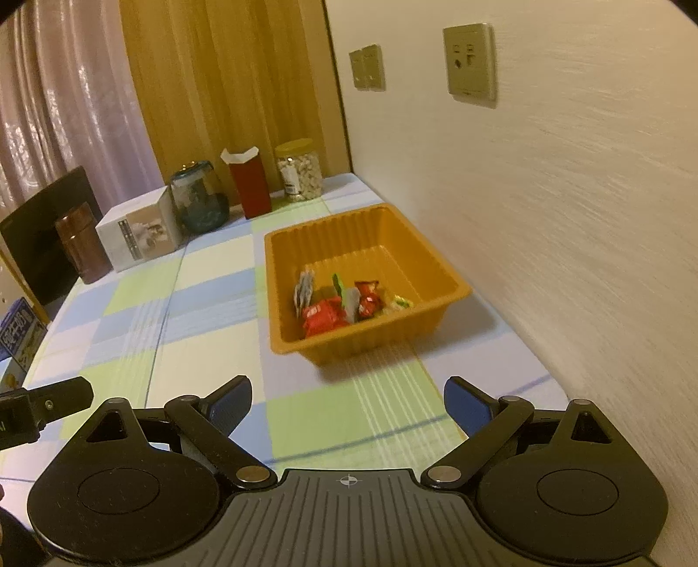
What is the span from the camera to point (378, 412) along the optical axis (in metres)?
0.312

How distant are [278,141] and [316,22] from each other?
1.131 feet

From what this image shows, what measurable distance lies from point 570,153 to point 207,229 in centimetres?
73.6

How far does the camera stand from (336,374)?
14.05 inches

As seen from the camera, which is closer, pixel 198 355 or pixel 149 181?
pixel 198 355

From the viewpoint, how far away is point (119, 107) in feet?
3.665

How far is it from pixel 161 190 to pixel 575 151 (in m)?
0.827

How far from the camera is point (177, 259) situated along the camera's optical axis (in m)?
0.661

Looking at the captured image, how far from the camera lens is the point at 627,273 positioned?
0.180 metres

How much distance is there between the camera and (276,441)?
301 millimetres

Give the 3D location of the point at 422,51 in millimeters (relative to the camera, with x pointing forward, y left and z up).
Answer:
(332, -98, 331)

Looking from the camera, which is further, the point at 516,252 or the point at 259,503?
the point at 516,252

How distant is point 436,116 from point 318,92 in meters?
0.488

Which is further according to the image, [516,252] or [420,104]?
[420,104]

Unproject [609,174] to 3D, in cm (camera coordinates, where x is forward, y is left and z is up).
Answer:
(16.9, -19.1, 9.3)

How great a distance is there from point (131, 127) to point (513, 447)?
1847mm

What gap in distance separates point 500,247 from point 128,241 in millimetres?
760

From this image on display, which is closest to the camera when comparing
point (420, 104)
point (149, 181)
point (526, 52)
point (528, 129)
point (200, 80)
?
point (526, 52)

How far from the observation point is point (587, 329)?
238 millimetres

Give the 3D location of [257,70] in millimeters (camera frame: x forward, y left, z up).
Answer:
(636, 223, 571)

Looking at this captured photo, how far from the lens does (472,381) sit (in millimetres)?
318

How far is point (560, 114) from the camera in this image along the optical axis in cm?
19.1

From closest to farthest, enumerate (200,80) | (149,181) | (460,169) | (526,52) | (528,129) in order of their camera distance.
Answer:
(526,52)
(528,129)
(460,169)
(200,80)
(149,181)
